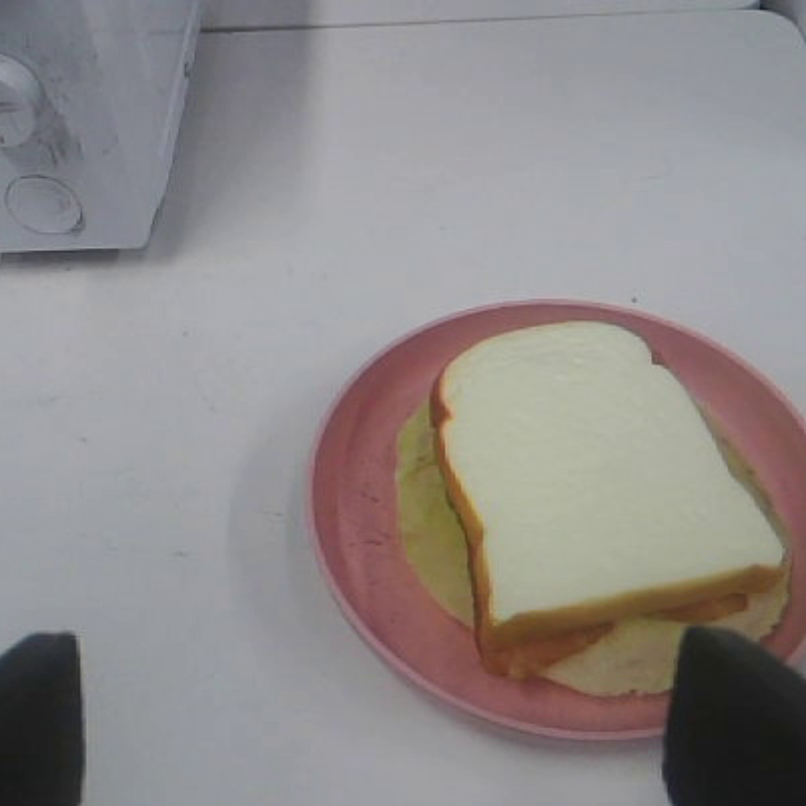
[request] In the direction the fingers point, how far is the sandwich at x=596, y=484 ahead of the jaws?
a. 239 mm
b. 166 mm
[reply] a
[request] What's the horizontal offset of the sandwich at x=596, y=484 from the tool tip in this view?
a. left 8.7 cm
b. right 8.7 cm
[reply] b
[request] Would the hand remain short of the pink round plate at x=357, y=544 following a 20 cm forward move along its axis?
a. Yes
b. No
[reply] a
